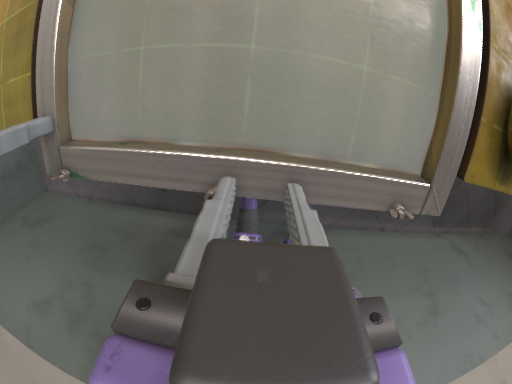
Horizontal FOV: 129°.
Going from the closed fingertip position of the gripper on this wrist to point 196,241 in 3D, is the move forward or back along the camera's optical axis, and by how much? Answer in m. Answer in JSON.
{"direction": "back", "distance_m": 0.073}

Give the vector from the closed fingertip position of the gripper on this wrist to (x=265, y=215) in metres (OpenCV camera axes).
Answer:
(0.054, 0.143, 1.196)

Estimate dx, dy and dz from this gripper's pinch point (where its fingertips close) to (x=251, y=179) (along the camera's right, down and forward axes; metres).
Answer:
(-0.007, -0.009, 0.016)

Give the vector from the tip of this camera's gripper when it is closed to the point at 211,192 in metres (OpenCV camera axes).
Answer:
(-0.037, 0.001, 0.001)

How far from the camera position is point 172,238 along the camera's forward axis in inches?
45.24

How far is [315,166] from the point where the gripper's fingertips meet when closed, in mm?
50

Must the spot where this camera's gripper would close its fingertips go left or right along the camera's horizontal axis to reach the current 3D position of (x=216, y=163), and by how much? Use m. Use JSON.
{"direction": "left", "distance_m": 0.035}

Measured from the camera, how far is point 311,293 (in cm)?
3.7

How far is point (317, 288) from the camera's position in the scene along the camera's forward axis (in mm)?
39

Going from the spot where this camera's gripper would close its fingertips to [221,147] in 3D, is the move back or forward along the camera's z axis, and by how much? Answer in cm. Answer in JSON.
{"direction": "forward", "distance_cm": 2.7}

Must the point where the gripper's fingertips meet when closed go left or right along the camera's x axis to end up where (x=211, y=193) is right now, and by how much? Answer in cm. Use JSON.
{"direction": "left", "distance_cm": 3.7}

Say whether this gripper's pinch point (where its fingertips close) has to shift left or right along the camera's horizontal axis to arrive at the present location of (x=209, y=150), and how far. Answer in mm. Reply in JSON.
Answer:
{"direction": "left", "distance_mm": 42}

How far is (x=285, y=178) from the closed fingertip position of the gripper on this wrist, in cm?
2.7

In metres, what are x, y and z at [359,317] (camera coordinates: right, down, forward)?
(0.018, 0.022, 0.033)

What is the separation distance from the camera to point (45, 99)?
0.15 m

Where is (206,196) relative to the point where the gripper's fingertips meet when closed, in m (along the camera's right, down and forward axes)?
(-0.041, 0.005, 0.002)

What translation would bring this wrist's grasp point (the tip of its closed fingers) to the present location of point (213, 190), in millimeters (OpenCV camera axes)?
(-36, 0, 4)
